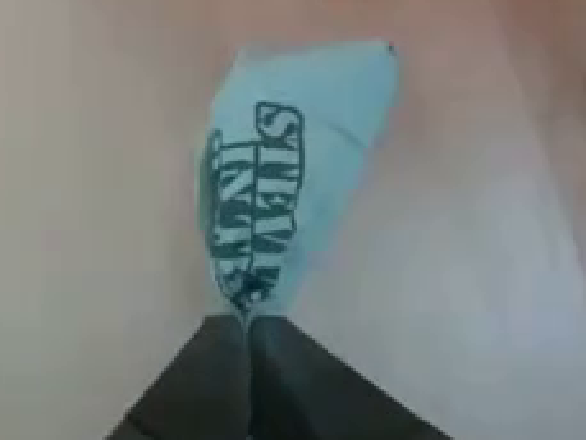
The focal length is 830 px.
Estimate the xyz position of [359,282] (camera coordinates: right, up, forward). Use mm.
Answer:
(9, -9, 127)

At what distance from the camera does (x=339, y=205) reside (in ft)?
0.42

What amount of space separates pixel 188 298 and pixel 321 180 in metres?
0.03

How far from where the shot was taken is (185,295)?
12.5 cm

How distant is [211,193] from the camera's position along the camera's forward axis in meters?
0.13

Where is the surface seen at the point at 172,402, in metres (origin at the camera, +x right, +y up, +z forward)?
(-0.011, -0.017, 0.078)

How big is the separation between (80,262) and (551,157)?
0.240ft

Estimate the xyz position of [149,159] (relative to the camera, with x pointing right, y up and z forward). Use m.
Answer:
(-0.023, 0.010, 0.131)

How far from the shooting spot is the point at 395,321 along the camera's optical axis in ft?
0.41

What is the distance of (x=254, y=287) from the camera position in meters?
0.12

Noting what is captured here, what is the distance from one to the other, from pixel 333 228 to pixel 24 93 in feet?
0.18

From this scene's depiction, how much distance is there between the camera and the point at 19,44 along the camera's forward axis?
0.14 meters

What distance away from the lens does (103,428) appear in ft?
0.39

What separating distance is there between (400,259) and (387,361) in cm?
1.5

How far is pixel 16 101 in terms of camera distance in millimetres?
133

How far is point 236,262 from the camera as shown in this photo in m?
0.12

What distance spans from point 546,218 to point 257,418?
60 millimetres
